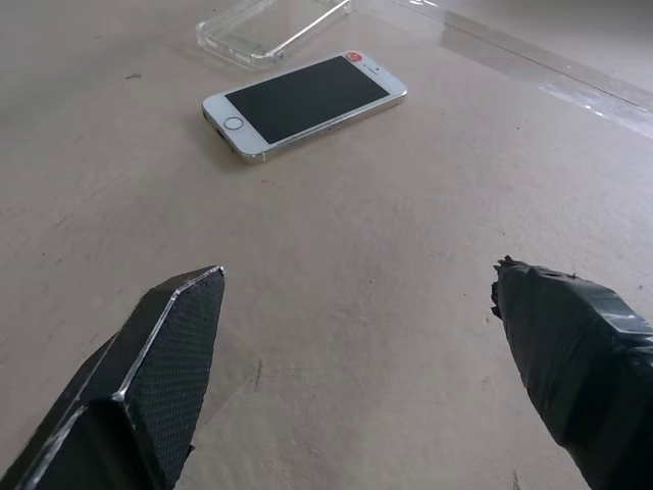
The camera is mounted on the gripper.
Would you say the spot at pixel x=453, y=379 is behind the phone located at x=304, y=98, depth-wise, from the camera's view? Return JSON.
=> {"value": false}
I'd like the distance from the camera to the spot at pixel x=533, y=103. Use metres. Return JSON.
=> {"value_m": 0.237}
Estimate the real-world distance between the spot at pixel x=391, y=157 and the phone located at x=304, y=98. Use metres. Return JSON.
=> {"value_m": 0.063}
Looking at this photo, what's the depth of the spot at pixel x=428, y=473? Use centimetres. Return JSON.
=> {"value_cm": 12.5}
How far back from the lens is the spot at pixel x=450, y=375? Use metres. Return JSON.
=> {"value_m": 0.143}
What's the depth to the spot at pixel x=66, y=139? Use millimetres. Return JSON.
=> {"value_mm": 205}
